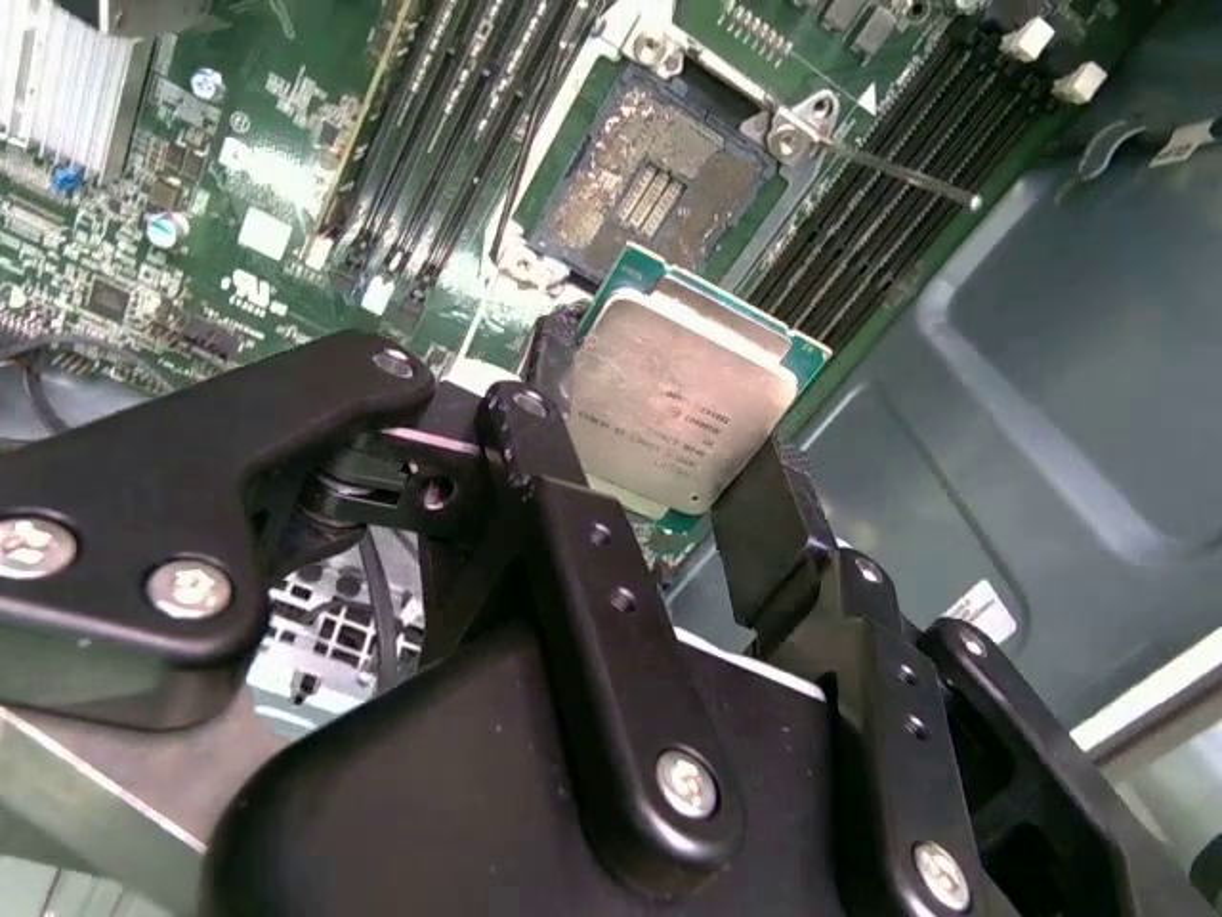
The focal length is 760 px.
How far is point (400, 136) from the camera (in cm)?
21.0
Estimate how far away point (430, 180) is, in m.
0.217
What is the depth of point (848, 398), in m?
0.257
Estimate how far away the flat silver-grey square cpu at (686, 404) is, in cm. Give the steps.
Physical size ≈ 4.3 cm
Edges: (577, 342), (760, 446)
Apparent size = √((760 - 577)² + (446 - 342)²) = 210 px
Distance = focal length × physical size / apparent size = 760 × 4.3 / 210 = 15.6 cm
